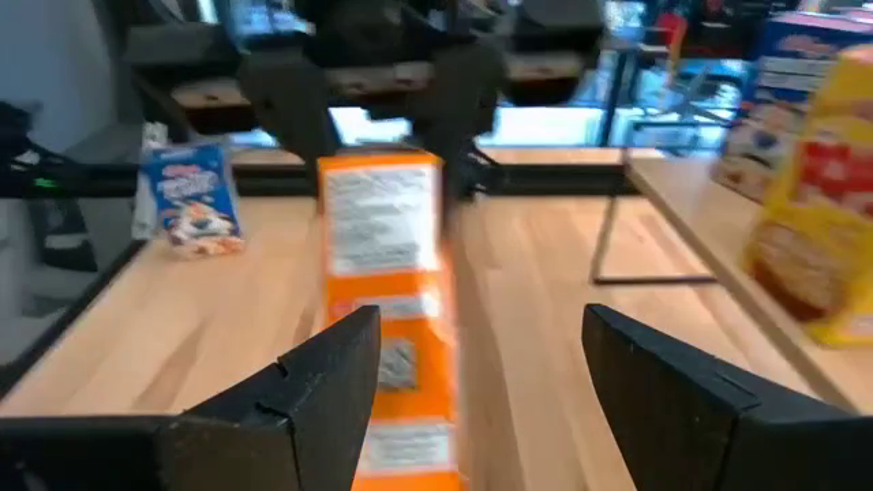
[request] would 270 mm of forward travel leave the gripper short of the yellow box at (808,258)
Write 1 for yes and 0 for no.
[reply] 0
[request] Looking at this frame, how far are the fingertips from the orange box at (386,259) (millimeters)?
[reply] 43 mm.
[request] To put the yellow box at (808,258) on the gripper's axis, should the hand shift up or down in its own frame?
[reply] Down.
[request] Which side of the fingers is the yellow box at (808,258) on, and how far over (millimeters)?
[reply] 173 mm to the right.
